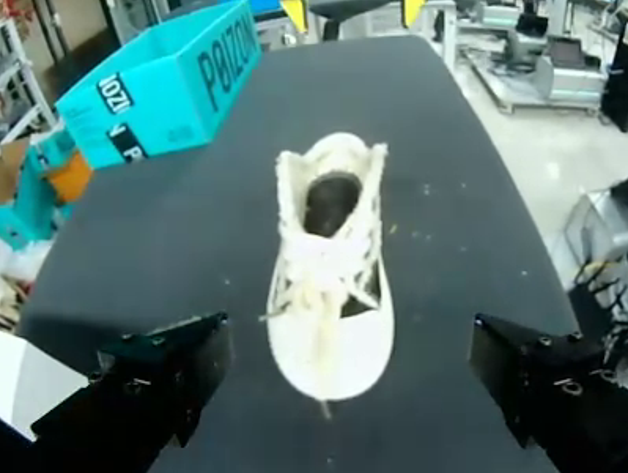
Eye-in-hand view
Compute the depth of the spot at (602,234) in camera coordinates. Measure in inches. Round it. ~28 in.
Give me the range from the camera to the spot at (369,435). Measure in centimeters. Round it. ~21 cm.
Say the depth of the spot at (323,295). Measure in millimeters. ~217 mm.
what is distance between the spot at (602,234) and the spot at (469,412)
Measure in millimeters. ~898 mm.
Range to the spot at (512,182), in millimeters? ~333 mm.
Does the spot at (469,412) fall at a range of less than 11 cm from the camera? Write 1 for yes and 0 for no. 0
